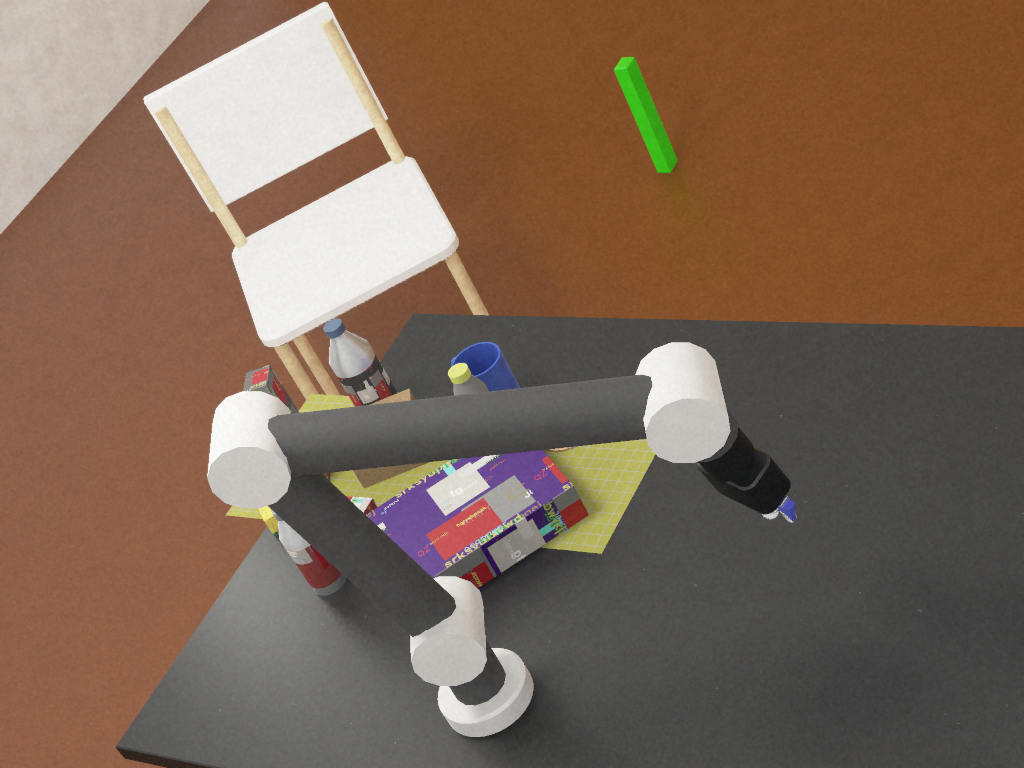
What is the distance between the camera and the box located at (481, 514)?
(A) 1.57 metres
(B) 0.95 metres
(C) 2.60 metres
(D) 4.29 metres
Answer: C
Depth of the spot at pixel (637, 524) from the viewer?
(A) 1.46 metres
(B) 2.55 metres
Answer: B
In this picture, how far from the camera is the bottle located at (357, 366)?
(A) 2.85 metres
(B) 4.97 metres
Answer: A
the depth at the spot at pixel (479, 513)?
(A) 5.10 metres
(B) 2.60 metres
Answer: B
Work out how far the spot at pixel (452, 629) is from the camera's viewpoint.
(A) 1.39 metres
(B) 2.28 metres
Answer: B
